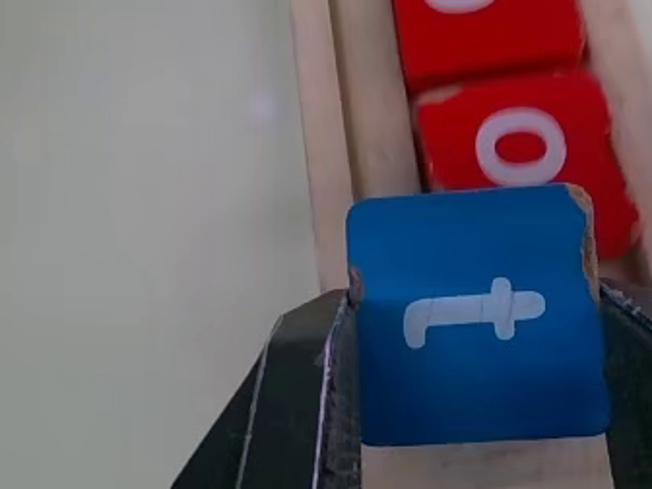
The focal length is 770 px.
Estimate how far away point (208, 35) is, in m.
0.139
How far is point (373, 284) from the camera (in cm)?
9.7
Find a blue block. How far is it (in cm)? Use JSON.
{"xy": [480, 328], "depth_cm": 9.4}
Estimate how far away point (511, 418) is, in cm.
9.2
